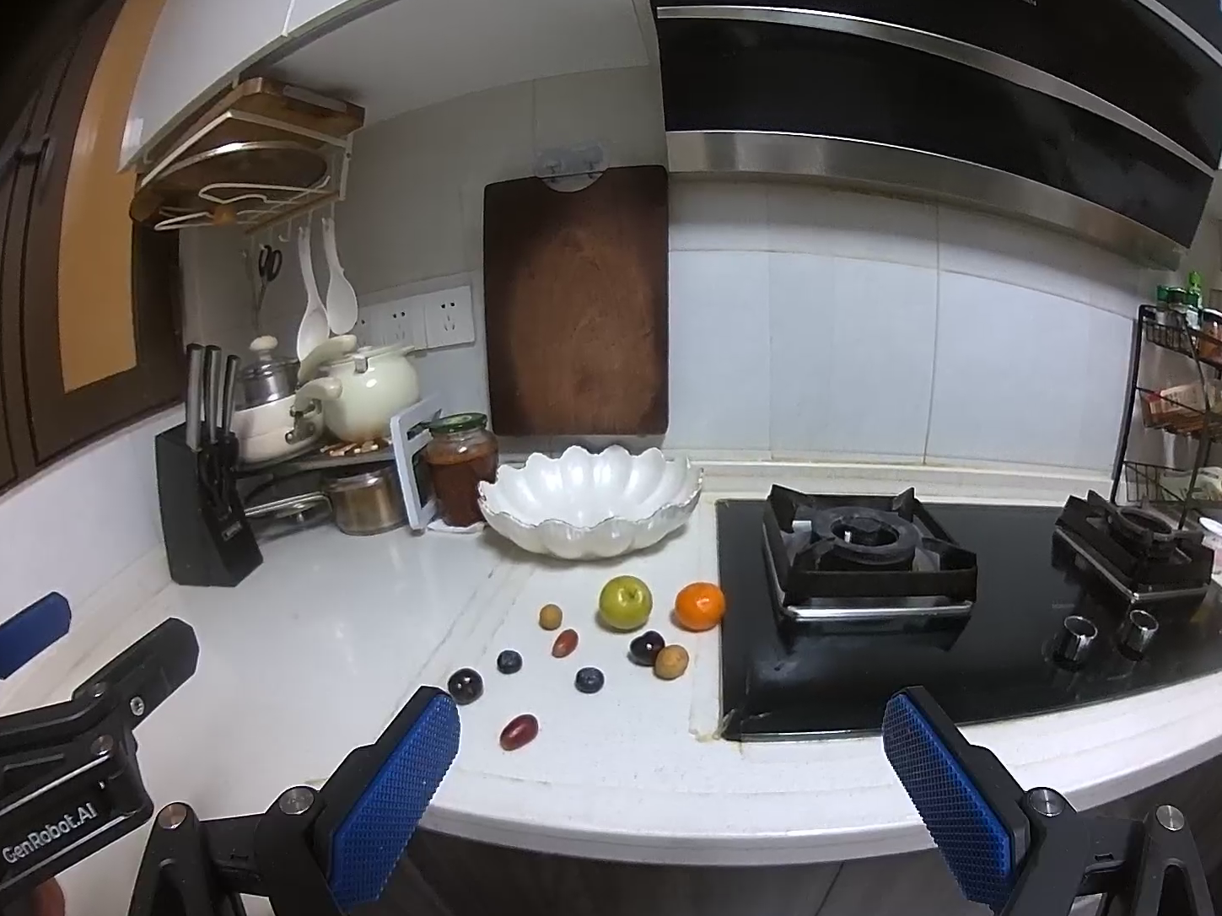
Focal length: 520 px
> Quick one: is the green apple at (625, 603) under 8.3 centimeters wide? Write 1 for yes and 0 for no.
1
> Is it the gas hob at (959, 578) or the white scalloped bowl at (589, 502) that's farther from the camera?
The white scalloped bowl
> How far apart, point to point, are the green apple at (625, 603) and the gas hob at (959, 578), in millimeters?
About 318 millimeters
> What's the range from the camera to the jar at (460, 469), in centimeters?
About 64.2 centimeters
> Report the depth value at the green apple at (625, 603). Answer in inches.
About 17.7 inches
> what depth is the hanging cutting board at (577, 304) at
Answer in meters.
About 0.667 meters
